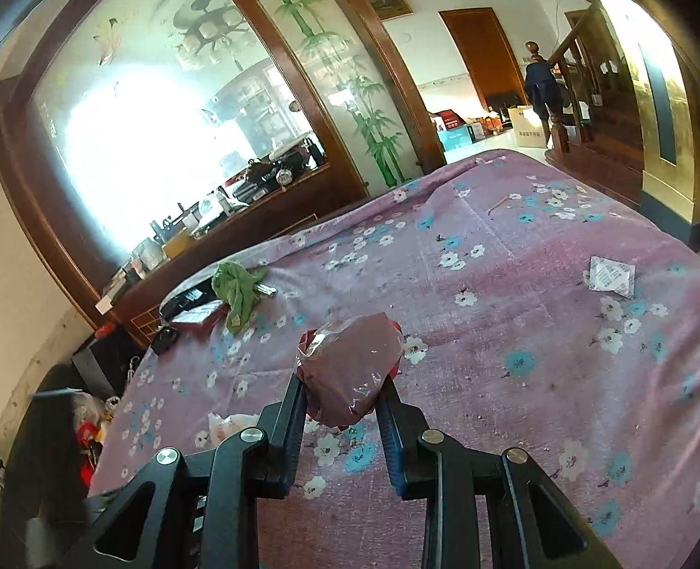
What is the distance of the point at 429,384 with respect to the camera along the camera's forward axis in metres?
0.205

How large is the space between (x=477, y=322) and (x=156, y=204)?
3.723 feet

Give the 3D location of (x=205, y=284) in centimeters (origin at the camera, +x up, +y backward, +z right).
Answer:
(0.4, -55.4, -30.8)

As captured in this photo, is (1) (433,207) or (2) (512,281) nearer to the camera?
(2) (512,281)

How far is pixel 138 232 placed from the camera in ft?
3.136

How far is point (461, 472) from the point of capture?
0.060 meters

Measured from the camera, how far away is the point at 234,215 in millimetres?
753

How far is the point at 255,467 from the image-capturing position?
0.066 m

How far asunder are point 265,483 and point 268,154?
913mm

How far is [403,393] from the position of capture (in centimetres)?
20.9

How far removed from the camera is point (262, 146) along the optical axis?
80.5 centimetres

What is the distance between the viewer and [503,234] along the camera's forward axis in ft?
0.948

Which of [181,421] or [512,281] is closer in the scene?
[512,281]

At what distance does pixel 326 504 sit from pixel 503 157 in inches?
22.73

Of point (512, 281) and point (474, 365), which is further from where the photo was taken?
point (512, 281)

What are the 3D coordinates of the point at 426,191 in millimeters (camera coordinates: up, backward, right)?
(168, -480, 139)

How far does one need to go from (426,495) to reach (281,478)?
0.043 metres
